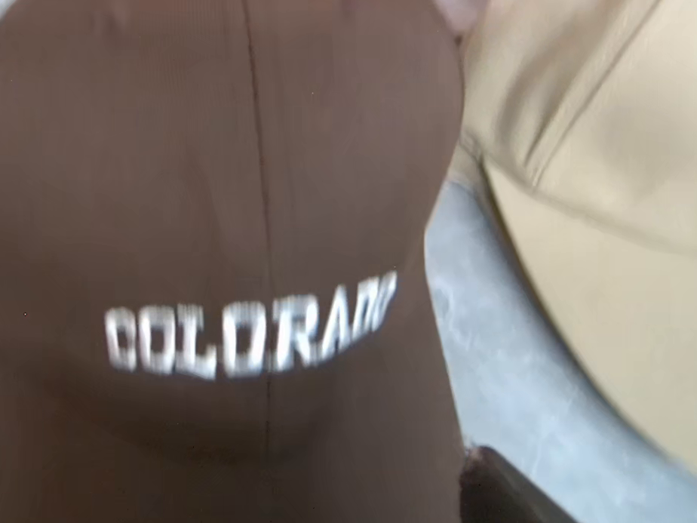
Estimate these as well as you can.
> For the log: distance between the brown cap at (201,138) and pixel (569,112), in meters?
0.157
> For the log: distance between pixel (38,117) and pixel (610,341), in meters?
0.205
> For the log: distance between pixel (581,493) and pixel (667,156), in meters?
0.113
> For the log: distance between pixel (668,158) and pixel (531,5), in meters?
0.071
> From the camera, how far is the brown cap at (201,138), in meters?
0.102
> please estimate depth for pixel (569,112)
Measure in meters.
0.210
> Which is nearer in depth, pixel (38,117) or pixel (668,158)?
pixel (38,117)
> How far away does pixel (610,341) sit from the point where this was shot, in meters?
0.218
